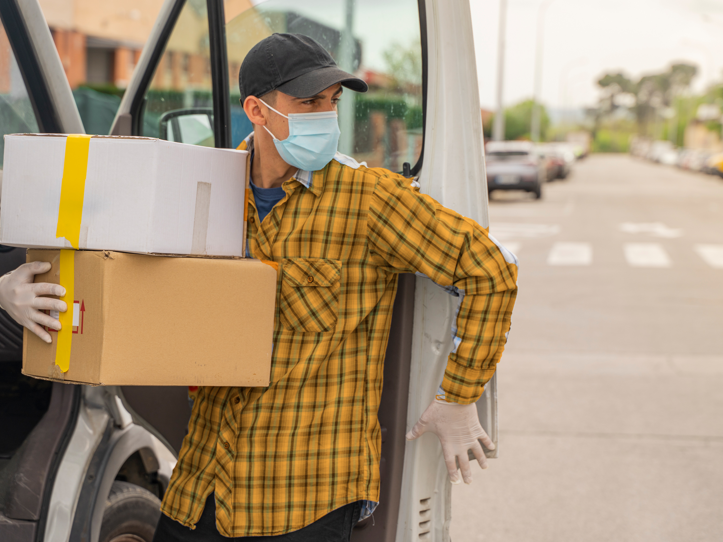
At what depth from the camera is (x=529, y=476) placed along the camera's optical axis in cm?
459

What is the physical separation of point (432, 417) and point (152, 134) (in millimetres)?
1511

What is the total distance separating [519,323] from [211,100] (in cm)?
598

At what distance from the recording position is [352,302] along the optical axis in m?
2.05

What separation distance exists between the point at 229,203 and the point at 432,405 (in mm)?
712

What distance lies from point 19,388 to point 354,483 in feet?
3.04

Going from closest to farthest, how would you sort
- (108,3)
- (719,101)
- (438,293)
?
1. (438,293)
2. (108,3)
3. (719,101)

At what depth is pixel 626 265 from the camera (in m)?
12.0

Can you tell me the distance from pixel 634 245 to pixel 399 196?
43.4ft

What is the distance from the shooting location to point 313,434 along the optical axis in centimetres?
202

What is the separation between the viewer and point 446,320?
2.26 metres

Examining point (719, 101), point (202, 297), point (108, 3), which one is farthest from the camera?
point (719, 101)

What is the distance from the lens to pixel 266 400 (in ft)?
6.56

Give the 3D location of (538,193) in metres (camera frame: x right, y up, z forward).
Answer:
(5.37, 2.36, 25.79)

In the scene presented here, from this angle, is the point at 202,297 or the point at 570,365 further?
the point at 570,365

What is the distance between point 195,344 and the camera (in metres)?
1.92

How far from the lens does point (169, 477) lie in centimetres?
275

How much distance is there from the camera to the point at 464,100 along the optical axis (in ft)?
7.48

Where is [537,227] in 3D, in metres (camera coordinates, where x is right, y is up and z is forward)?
(3.60, 0.89, 17.42)

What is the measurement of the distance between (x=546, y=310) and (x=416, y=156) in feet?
22.3

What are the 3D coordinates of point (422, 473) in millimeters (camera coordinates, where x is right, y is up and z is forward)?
(166, -549, 2316)

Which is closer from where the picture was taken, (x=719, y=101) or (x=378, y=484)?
(x=378, y=484)

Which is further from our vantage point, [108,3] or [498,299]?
[108,3]
